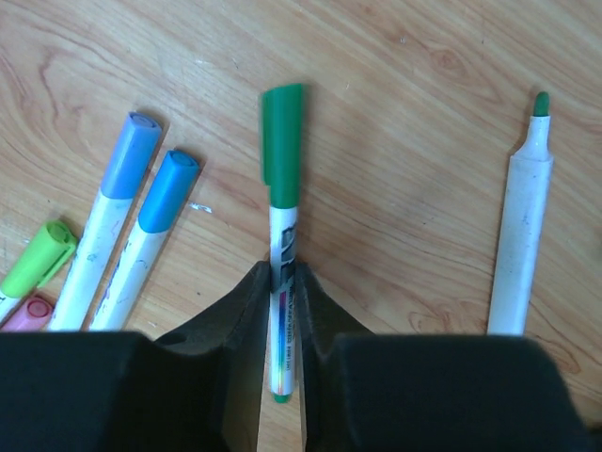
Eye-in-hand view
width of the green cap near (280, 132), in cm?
1.3 cm
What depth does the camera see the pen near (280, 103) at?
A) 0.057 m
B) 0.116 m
B) 0.116 m
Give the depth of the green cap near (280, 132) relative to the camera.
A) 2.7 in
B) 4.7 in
B) 4.7 in
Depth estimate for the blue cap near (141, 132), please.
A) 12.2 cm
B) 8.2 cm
A) 12.2 cm
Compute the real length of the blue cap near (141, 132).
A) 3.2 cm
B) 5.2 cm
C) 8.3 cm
A) 3.2 cm
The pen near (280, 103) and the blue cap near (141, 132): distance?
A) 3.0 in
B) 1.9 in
B) 1.9 in
